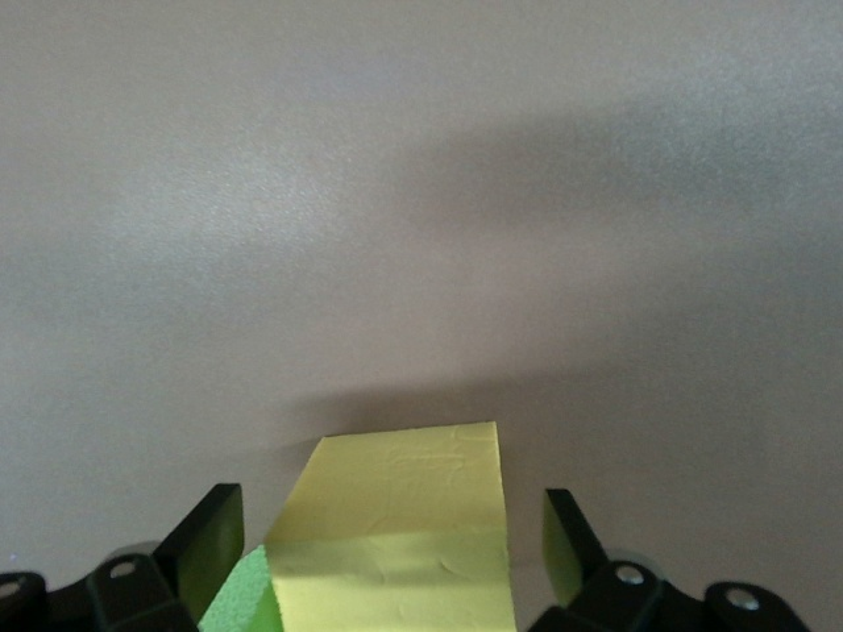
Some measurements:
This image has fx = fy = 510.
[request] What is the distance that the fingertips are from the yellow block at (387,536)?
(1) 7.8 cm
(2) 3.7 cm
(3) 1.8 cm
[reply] 2
